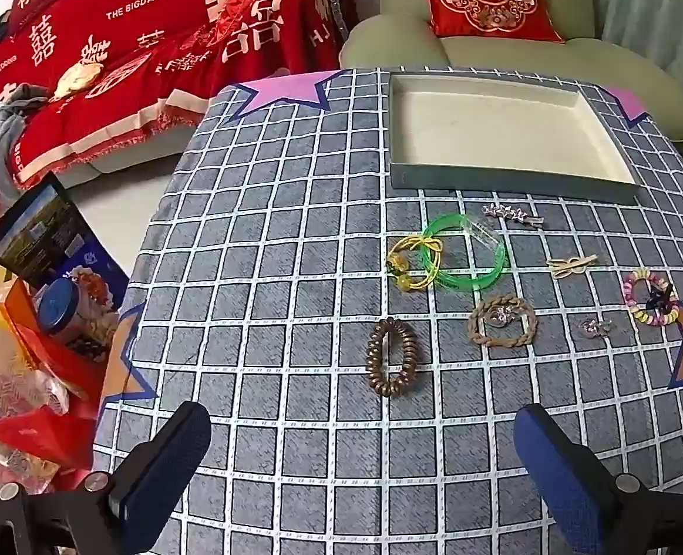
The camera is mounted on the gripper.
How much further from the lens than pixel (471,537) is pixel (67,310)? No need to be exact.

9 in

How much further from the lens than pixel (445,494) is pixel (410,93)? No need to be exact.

10 in

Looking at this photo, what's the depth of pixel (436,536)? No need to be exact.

8 in

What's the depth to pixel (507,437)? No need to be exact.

9 in

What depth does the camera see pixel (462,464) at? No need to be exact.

9 in

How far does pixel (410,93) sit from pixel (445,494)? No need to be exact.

19 in

